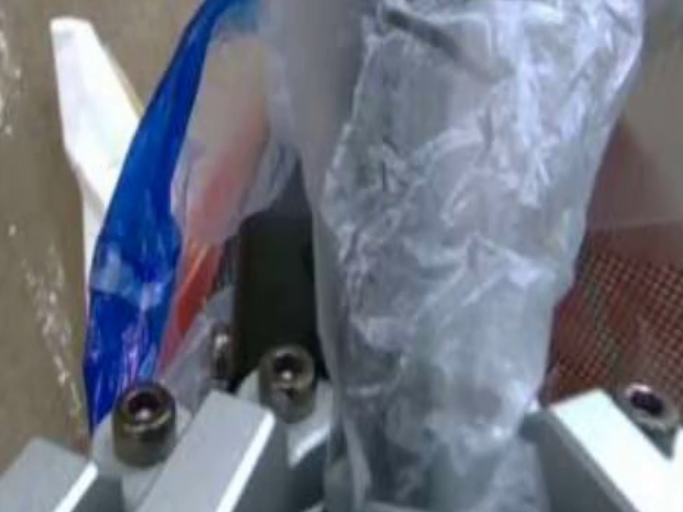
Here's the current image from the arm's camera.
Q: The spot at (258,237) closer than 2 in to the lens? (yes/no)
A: No.
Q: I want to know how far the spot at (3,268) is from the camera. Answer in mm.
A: Approximately 438 mm.
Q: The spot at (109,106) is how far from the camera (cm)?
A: Approximately 44.6 cm.
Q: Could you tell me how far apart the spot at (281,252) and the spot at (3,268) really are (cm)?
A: Approximately 38.1 cm.
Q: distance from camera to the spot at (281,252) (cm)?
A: Approximately 11.7 cm.
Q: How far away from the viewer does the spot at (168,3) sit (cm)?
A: Approximately 55.5 cm.
